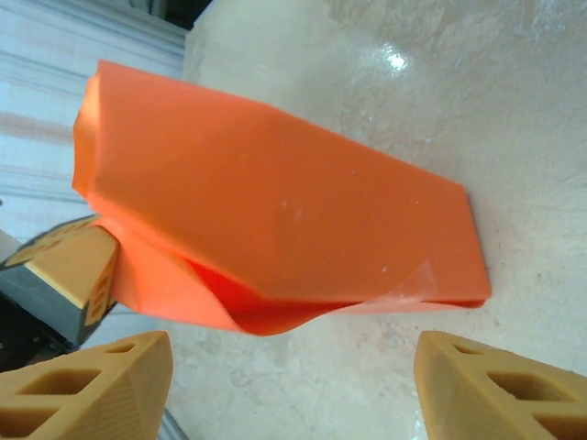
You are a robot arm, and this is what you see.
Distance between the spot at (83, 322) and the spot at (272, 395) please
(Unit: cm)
23 cm.

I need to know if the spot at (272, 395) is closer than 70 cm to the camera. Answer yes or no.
Yes.

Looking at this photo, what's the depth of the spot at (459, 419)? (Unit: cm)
7 cm.

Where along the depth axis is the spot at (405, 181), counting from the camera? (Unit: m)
0.19 m.

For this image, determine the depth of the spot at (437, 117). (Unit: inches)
10 in.

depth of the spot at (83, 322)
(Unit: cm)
20 cm.

